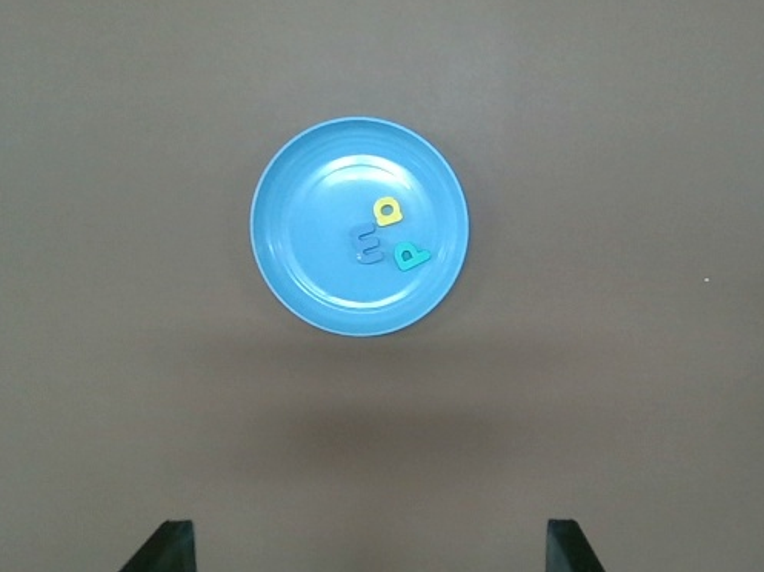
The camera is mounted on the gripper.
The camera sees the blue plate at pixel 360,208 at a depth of 56 centimeters.
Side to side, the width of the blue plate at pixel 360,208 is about 20 centimeters.
